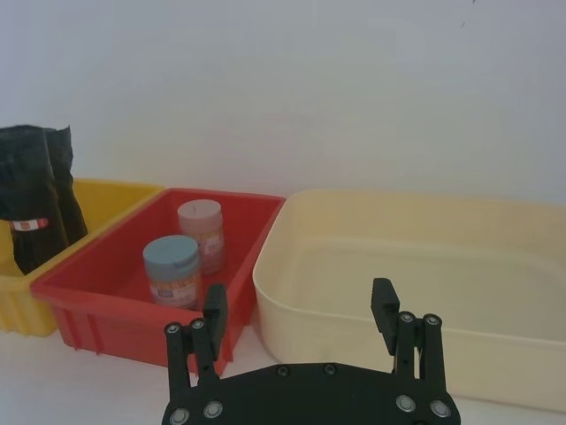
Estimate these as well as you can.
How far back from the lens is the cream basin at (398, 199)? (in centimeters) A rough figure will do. About 41 cm
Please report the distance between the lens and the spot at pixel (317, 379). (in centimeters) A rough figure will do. About 11 cm
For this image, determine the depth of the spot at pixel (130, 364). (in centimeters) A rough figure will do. About 30 cm
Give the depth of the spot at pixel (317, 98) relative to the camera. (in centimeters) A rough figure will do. About 43 cm
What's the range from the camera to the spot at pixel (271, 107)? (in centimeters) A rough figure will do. About 45 cm
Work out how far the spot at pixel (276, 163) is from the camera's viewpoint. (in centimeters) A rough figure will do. About 49 cm
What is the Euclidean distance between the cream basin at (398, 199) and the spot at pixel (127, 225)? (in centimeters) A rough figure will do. About 31 cm
